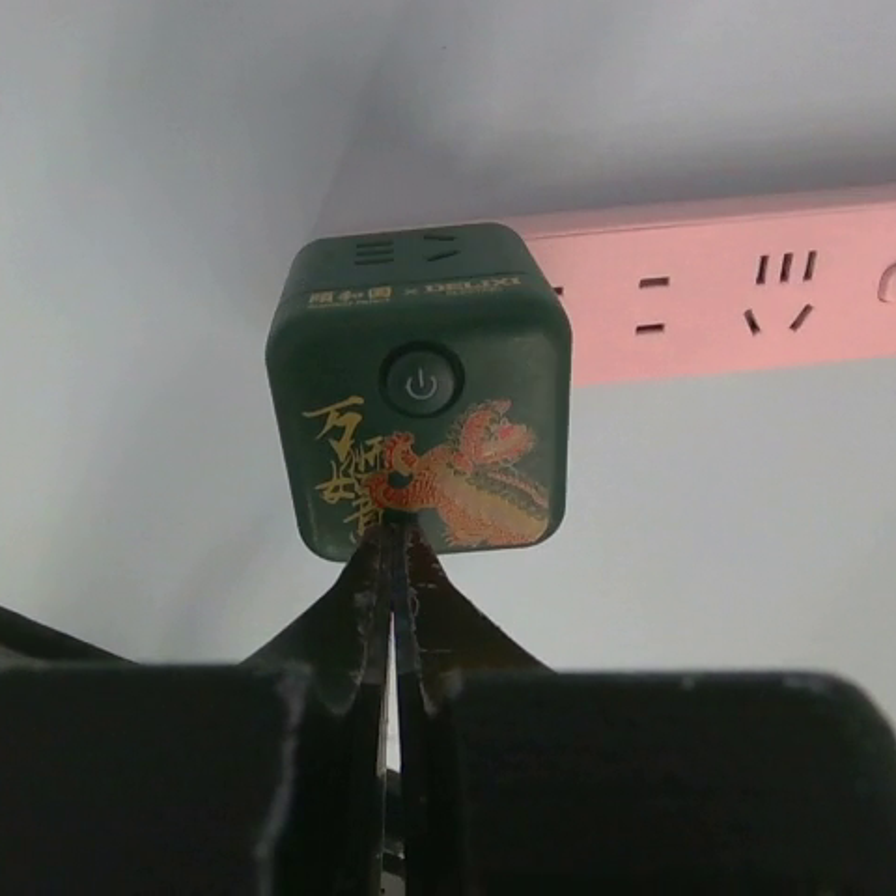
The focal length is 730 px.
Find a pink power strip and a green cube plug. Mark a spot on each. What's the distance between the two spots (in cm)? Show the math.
Pink power strip: pixel (749, 280), depth ≈ 18.7 cm
Green cube plug: pixel (419, 415), depth ≈ 13.5 cm
Difference across the image ≈ 9.4 cm
Depth difference = 18.7 - 13.5 = 5.2 cm
Straight-line distance = sqrt(difference across the image^2 + depth difference^2) = sqrt(9.4^2 + 5.2^2) = 10.7 cm
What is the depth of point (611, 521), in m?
0.254
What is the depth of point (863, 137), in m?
0.193
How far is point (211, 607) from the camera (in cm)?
26.4
